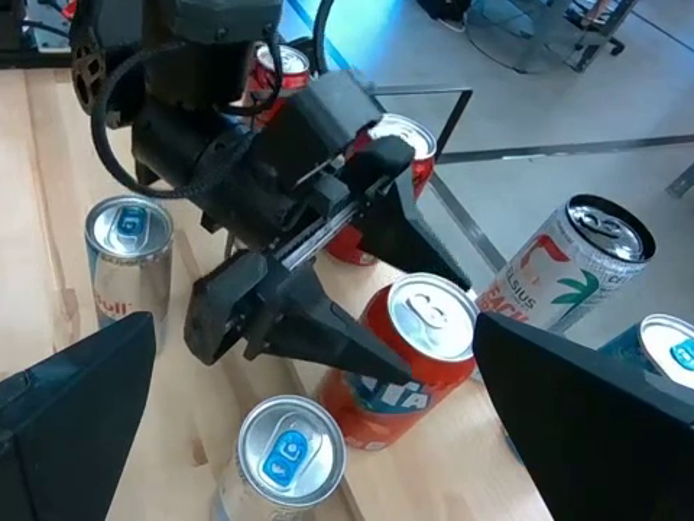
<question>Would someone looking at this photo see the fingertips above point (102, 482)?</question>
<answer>Yep</answer>
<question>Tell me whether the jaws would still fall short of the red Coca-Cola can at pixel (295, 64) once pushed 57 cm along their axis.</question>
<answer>Nope</answer>
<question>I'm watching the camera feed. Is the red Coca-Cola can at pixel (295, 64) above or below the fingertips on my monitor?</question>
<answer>Above</answer>
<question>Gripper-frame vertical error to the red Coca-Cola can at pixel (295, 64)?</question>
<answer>Up 7.1 cm</answer>
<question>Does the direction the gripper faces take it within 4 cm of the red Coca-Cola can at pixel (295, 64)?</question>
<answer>Nope</answer>
